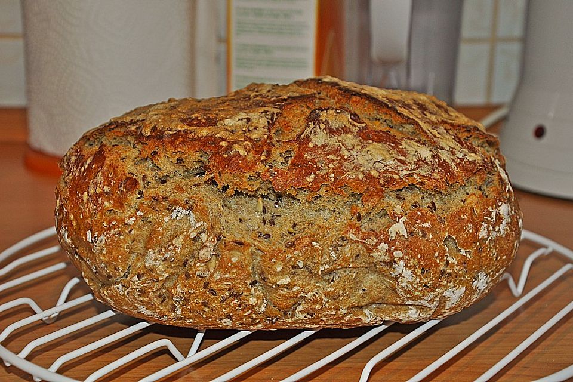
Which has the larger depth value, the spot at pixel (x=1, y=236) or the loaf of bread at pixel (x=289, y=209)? the spot at pixel (x=1, y=236)
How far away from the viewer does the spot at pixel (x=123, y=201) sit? 0.58 m
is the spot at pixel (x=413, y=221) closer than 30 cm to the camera no
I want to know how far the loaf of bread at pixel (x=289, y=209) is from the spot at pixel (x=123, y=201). 0.09 m
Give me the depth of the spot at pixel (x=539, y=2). 0.78 m
